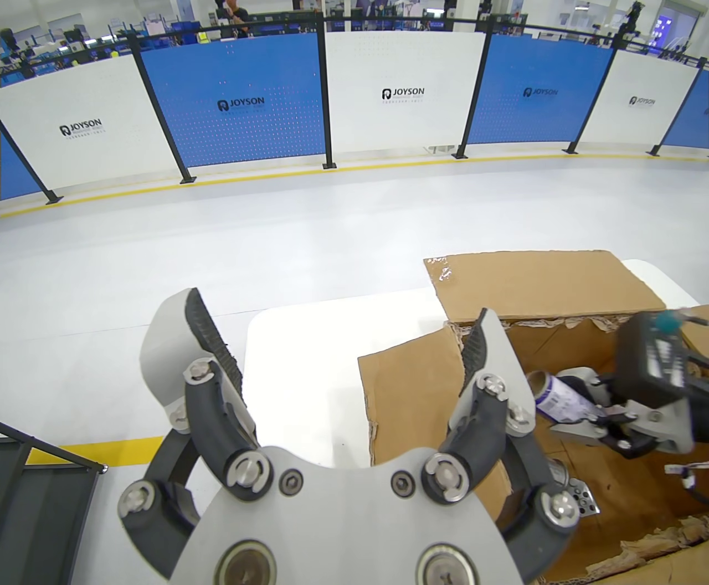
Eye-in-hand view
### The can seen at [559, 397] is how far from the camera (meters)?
0.27

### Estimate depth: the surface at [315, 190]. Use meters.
2.38

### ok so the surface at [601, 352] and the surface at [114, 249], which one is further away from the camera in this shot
surface at [114, 249]

